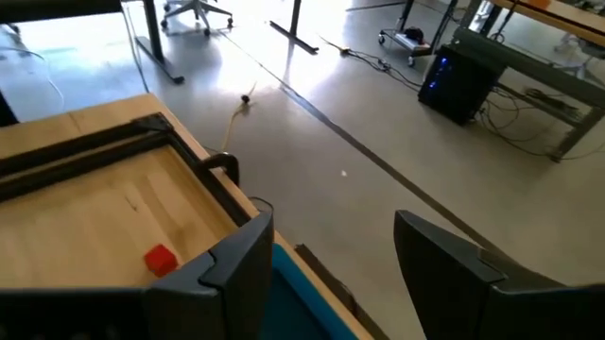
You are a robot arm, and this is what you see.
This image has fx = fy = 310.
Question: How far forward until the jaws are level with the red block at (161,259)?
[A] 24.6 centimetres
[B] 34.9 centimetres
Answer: A

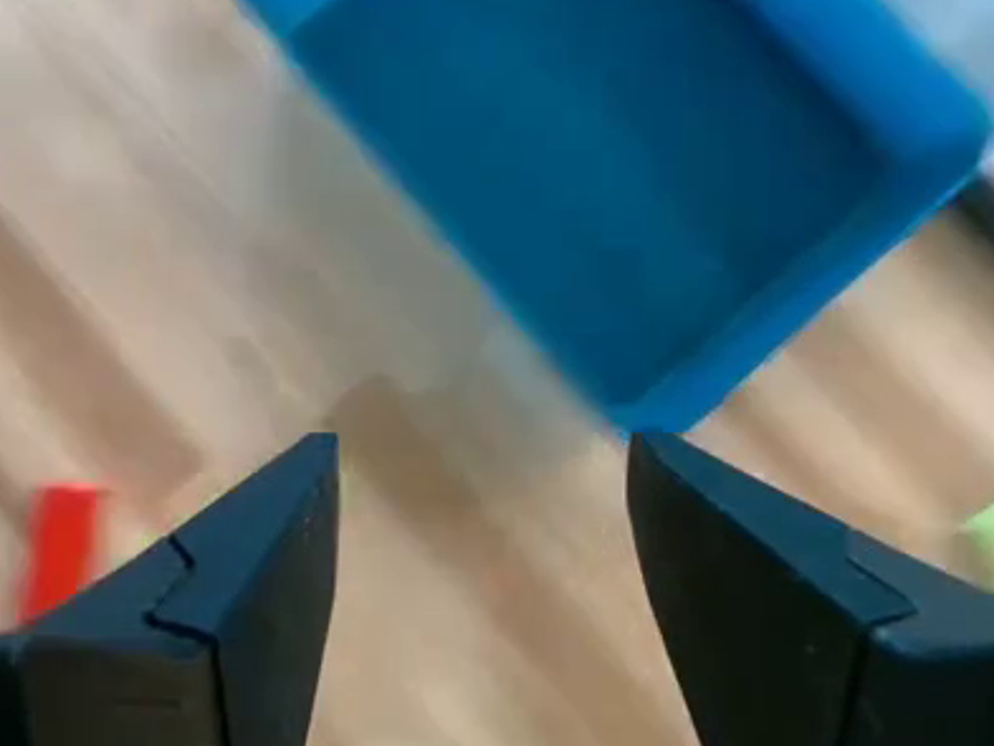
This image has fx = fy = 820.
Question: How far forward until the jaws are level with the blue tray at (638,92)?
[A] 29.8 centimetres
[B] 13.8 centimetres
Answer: A

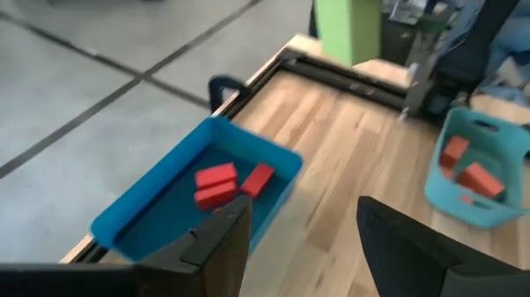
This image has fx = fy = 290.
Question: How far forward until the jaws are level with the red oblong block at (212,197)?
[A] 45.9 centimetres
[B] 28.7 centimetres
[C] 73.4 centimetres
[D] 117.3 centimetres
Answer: B

